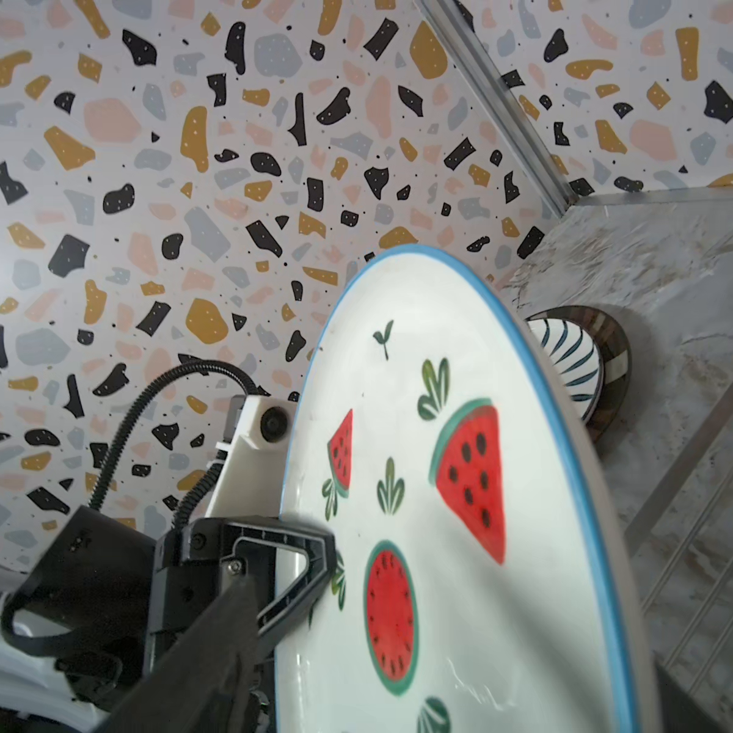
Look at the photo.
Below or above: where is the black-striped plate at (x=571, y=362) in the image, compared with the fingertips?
above
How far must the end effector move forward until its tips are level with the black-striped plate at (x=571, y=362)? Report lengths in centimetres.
32.0
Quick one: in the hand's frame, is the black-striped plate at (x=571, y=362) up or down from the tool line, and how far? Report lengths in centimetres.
10.0 down
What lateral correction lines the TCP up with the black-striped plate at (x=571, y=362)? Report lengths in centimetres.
16.8 to the right
